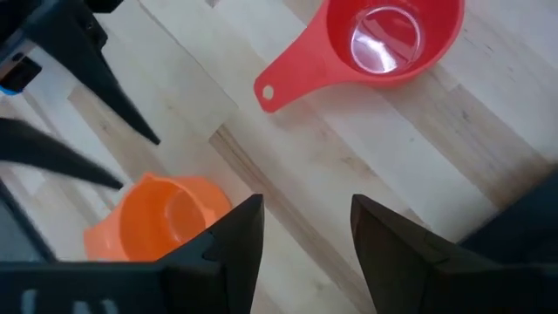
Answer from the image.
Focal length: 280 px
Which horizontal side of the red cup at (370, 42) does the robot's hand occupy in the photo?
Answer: left
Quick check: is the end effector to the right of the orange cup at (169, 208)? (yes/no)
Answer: yes
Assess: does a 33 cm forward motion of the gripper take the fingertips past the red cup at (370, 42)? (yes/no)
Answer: yes
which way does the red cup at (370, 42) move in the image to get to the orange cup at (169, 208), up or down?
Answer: down
